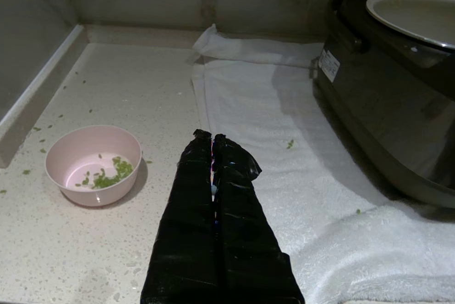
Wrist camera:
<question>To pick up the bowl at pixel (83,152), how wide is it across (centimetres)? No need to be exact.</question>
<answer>12 centimeters</answer>
